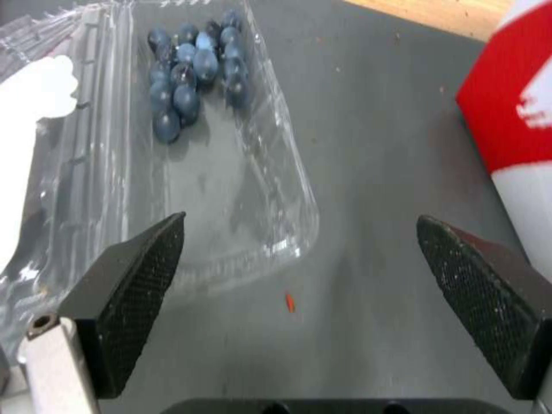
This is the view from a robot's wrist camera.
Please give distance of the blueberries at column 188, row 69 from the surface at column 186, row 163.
approx. 58 mm

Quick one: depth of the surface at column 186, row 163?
approx. 200 mm

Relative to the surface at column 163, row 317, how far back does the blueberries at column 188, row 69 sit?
approx. 62 mm

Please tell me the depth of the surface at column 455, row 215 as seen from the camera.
approx. 201 mm

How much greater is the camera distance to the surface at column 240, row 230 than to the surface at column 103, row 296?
approx. 109 mm

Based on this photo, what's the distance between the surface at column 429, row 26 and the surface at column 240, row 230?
approx. 285 mm

